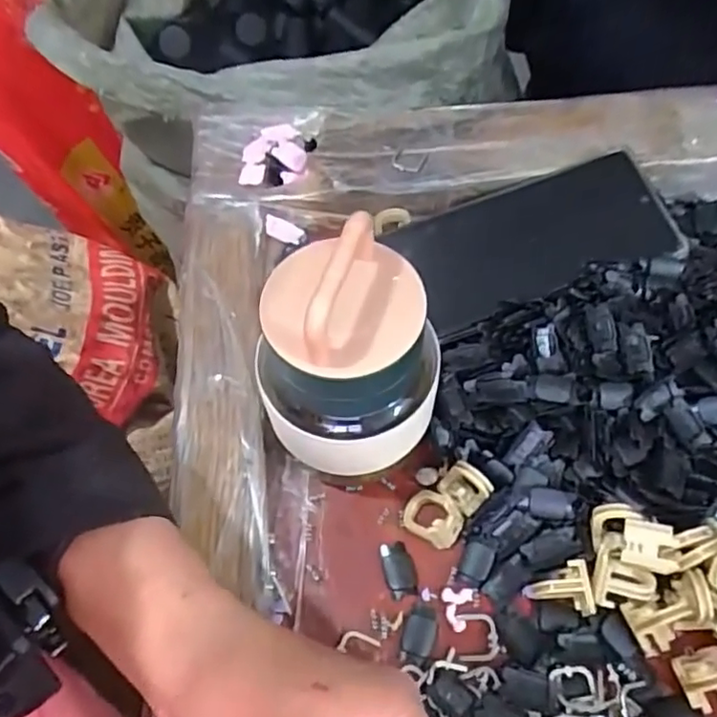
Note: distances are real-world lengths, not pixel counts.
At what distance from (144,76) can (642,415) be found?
0.423 metres

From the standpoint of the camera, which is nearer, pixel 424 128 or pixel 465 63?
pixel 424 128

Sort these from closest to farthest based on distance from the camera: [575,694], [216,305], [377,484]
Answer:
1. [575,694]
2. [377,484]
3. [216,305]

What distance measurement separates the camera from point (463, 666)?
259 millimetres

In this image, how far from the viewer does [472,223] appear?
1.148 feet

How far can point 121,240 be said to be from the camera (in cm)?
85.4

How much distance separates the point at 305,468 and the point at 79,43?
0.401 m

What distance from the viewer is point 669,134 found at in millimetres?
359

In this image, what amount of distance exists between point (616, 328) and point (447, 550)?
0.132m

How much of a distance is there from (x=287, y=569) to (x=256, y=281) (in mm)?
152

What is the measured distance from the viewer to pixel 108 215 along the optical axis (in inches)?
32.75

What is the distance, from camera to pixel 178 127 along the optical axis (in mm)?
469

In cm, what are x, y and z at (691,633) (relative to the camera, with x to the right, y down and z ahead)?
(14.1, 11.7, 25.9)

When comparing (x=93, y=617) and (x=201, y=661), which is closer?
(x=201, y=661)

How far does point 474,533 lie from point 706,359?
0.138 metres

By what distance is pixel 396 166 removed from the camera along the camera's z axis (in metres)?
0.355

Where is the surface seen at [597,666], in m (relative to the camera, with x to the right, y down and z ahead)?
(0.099, 0.128, 0.254)

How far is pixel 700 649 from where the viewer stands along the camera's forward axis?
257mm

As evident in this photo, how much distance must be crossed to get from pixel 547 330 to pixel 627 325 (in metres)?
0.037

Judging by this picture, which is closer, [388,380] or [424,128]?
[388,380]

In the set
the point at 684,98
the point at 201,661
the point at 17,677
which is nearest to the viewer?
the point at 201,661

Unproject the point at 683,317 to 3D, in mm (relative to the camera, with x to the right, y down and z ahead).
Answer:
(158, -20, 298)

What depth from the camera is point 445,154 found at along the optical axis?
359 mm
